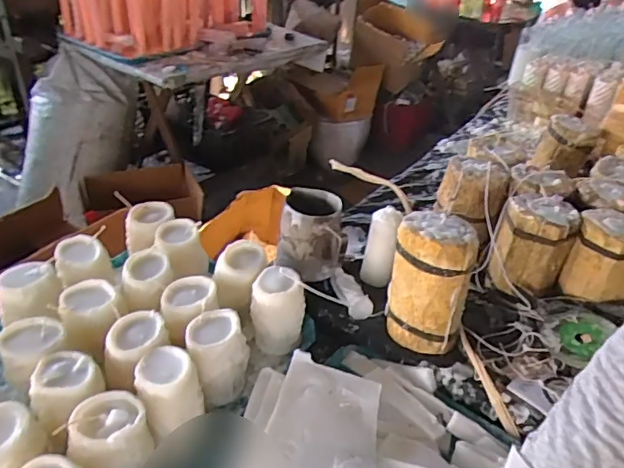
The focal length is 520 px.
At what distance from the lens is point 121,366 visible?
586 millimetres

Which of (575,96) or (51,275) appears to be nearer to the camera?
(51,275)

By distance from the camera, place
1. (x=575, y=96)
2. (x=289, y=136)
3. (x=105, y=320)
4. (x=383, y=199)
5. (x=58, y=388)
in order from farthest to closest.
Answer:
(x=289, y=136) → (x=575, y=96) → (x=383, y=199) → (x=105, y=320) → (x=58, y=388)

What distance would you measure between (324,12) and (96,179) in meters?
1.359

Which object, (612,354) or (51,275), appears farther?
(51,275)

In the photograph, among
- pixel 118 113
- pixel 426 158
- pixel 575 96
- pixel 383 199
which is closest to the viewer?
pixel 383 199

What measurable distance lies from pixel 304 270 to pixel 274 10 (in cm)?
203.9

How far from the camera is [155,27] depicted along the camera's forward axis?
1.660 meters

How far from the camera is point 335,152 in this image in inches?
96.48

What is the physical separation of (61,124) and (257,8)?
2.768 ft

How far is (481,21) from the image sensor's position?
8.244 ft

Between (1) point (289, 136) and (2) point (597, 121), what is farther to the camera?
(1) point (289, 136)

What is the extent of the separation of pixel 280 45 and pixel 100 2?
0.597 metres

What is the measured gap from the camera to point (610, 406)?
13.70 inches

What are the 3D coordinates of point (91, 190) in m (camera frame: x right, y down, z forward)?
(-0.688, -0.136, 1.627)

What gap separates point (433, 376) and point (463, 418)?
0.060m

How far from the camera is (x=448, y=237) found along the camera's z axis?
589mm

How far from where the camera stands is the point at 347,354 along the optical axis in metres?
0.674

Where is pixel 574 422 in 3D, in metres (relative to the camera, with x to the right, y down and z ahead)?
(0.180, 0.130, 0.359)

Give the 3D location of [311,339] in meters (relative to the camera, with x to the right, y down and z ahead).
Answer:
(-0.001, 0.140, 0.689)

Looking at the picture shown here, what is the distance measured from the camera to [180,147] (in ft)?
6.578

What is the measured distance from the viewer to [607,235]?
65.0 cm

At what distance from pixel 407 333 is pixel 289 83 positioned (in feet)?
5.916
